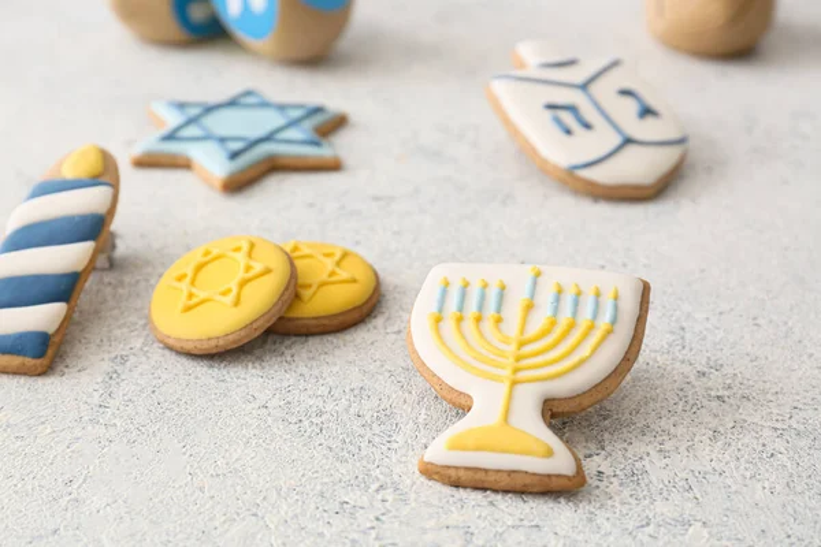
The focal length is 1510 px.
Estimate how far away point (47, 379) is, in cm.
50.6
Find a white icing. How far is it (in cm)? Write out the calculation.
Location: (526, 390)
Endpoints: (430, 461), (591, 272)
Span in pixels = √((591 − 430)² + (461 − 272)²) = 248 px
True span ≈ 7.7 cm
Depth = focal length × true span / span in pixels = 1510 × 7.7 / 248 = 46.9 cm
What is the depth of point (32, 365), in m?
0.504
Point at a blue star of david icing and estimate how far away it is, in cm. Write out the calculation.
Location: (238, 131)
Endpoints: (137, 148), (340, 115)
Span in pixels = √((340 − 137)² + (148 − 115)²) = 206 px
True span ≈ 8.6 cm
Depth = focal length × true span / span in pixels = 1510 × 8.6 / 206 = 63.0 cm
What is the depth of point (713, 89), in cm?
68.5
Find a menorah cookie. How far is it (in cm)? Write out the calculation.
Location: (520, 365)
Endpoints: (446, 483), (580, 270)
Span in pixels = √((580 − 446)² + (483 − 270)²) = 252 px
True span ≈ 7.9 cm
Depth = focal length × true span / span in pixels = 1510 × 7.9 / 252 = 47.3 cm
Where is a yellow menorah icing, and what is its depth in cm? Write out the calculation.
Location: (517, 354)
Endpoints: (445, 446), (576, 285)
Span in pixels = √((576 − 445)² + (446 − 285)²) = 208 px
True span ≈ 6.5 cm
Depth = focal length × true span / span in pixels = 1510 × 6.5 / 208 = 47.2 cm
